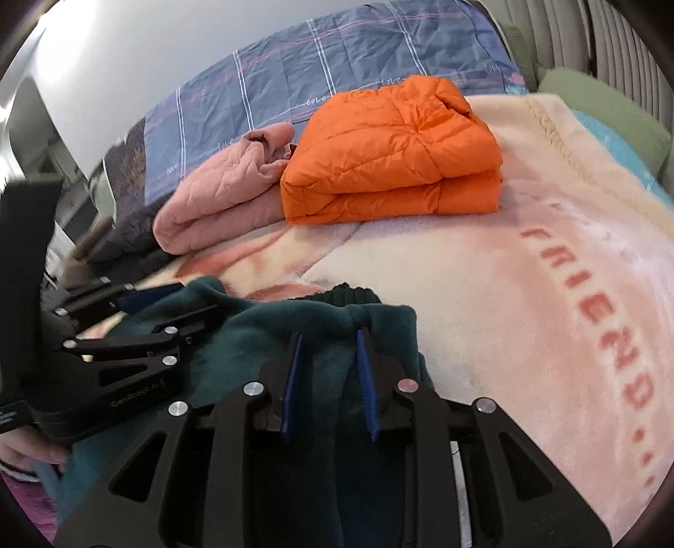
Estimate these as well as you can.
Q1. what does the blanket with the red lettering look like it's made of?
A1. it looks like a soft, fuzzy plush fabric.

Q2. Tell me the distance from the viewpoint to the point at column 417, row 253. [inches] Format: JSON
A2. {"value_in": 7.8}

Q3. Check: the folded orange puffer jacket at column 392, row 156 nearer than 10 inches to camera? Format: JSON
A3. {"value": true}

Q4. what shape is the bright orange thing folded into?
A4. a puffy, roughly rectangular bundle

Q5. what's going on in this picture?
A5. black grippers are handling a dark green garment over a bed with a pale fuzzy blanket, where pink and orange clothes sit folded near a blue plaid cloth.

Q6. Which has the larger depth value, the point at column 551, row 220 or the folded pink quilted garment at column 219, row 198? Format: JSON
A6. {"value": "folded pink quilted garment at column 219, row 198"}

